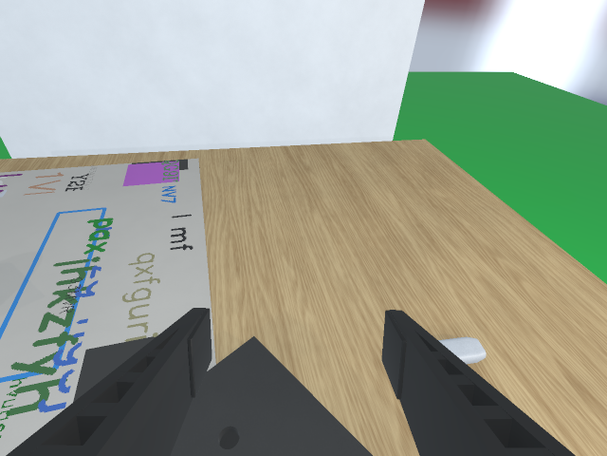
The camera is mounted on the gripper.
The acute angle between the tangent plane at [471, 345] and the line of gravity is 87 deg.
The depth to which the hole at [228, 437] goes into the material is 0.006 m.
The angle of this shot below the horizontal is 38 deg.
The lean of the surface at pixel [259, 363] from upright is 90 deg.
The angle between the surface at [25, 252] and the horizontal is 0 deg.
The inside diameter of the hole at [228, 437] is 0.010 m.
